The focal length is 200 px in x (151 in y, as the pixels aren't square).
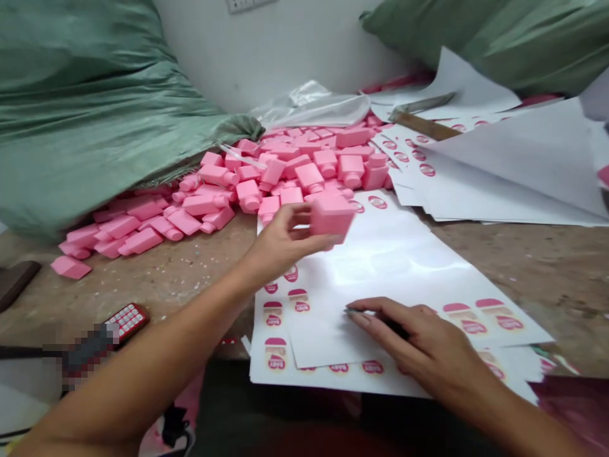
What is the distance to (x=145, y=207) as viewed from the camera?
37.2 cm

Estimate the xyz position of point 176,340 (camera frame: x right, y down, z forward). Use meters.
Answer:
(-0.112, 0.132, 0.154)

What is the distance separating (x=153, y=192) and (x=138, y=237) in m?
0.166

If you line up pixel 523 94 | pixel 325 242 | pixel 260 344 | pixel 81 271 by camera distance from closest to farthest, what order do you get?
pixel 325 242 → pixel 260 344 → pixel 81 271 → pixel 523 94

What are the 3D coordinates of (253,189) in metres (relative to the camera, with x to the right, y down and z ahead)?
(-0.100, -0.100, 0.372)

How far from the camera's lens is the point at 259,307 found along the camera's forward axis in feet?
0.879

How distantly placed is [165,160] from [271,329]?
44.5 cm

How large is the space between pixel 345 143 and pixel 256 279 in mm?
482

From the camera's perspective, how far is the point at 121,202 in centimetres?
39.2

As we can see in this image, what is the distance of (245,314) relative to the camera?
0.274 meters

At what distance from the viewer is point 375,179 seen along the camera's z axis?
1.420ft

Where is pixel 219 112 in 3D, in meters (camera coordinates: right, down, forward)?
(-0.309, -0.562, 0.668)

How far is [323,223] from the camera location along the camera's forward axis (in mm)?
215

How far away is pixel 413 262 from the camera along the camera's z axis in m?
0.311

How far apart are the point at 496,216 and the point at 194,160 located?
0.564 m

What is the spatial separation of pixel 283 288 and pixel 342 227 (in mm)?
150

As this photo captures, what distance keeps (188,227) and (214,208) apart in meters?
0.080

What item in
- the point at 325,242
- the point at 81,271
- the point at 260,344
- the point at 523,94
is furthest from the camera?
the point at 523,94

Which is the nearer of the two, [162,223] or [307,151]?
[162,223]

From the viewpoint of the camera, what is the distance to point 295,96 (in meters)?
0.841

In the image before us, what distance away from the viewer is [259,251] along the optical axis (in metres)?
0.195

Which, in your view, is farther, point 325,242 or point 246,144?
point 246,144
